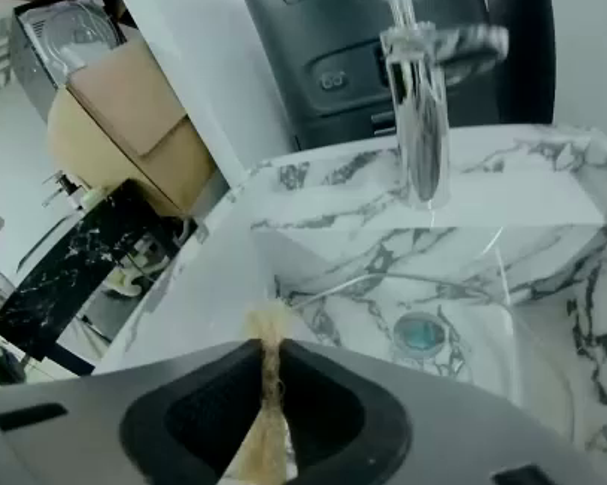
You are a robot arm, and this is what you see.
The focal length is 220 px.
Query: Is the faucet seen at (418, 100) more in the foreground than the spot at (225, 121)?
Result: yes
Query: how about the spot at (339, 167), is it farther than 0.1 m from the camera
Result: yes
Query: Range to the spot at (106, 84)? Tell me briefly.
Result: Maybe 0.322 m.
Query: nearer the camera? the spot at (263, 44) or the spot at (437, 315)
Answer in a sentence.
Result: It looks like the spot at (437, 315) is nearer.
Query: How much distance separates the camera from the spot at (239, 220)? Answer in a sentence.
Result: The spot at (239, 220) sits about 0.254 m away.
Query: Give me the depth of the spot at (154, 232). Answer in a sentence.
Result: It's 0.573 m away.
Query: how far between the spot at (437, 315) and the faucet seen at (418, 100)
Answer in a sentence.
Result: They're about 0.234 m apart.
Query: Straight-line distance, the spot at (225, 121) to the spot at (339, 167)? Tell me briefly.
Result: About 0.460 m, straight-line.
